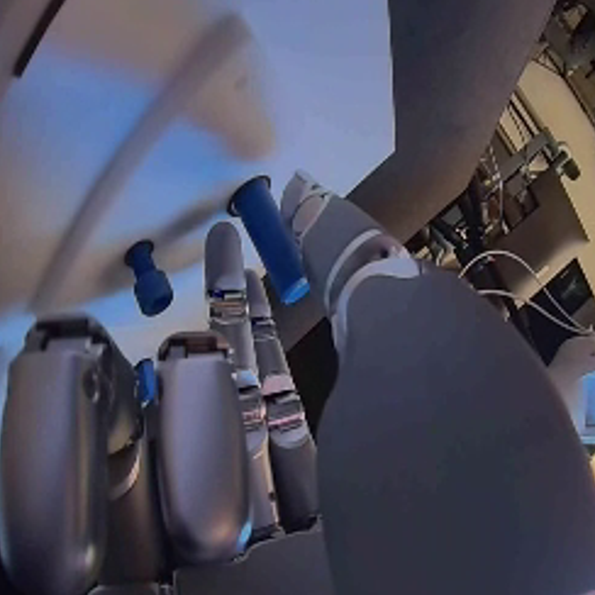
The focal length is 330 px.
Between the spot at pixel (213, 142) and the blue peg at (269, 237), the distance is four centimetres.
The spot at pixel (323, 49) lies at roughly eleven centimetres from the camera.
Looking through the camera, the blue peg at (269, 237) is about thirteen centimetres away.
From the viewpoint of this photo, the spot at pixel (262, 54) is ten centimetres away.
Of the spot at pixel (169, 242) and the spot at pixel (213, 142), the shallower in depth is the spot at pixel (213, 142).
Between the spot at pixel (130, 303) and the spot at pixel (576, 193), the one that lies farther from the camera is the spot at pixel (576, 193).
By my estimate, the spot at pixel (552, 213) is one hundred eleven centimetres from the camera.
